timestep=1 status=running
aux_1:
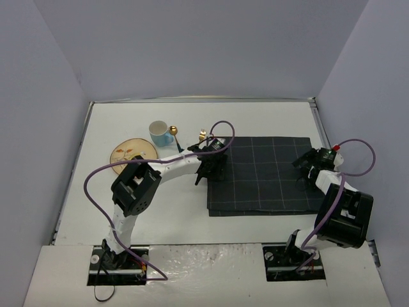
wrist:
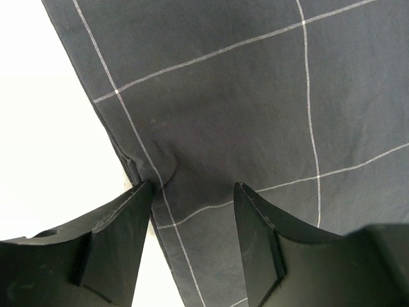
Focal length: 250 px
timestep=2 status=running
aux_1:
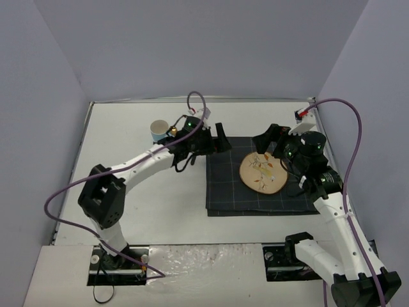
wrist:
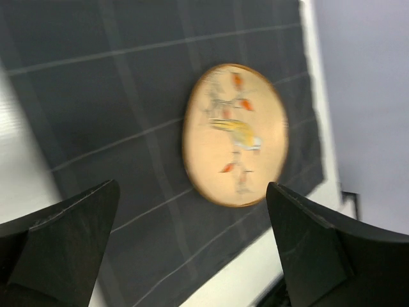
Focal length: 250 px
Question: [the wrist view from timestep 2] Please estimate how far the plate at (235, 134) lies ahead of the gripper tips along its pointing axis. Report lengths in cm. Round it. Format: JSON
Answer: {"answer_cm": 17}

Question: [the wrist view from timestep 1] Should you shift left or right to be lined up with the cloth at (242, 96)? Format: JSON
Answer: {"answer": "right"}

